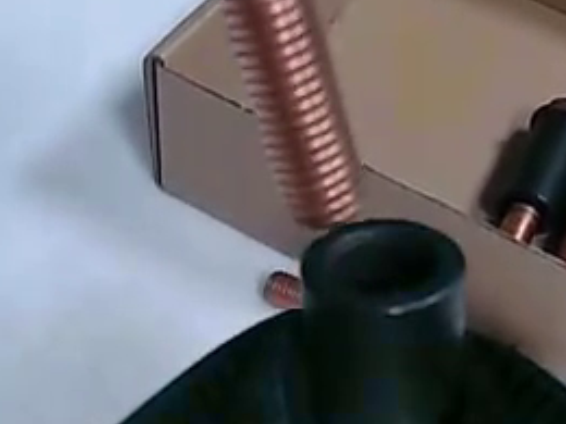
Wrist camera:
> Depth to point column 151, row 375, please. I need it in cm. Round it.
26 cm
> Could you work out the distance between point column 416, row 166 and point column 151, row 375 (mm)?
104 mm
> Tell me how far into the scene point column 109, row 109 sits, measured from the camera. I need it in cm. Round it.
31 cm
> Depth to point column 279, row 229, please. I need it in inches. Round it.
11 in
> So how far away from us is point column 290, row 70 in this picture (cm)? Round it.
11 cm
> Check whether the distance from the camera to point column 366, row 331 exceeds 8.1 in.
No
